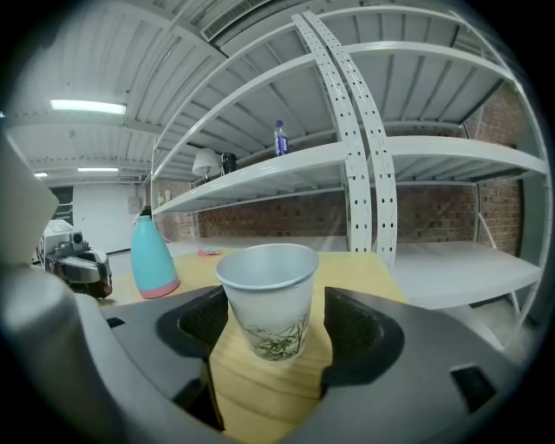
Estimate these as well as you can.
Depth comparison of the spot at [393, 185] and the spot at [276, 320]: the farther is the spot at [393, 185].
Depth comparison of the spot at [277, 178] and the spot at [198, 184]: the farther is the spot at [198, 184].
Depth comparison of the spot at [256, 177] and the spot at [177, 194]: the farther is the spot at [177, 194].
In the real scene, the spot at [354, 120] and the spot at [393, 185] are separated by 19.1 cm, point to point.
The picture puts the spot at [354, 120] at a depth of 25.3 cm.
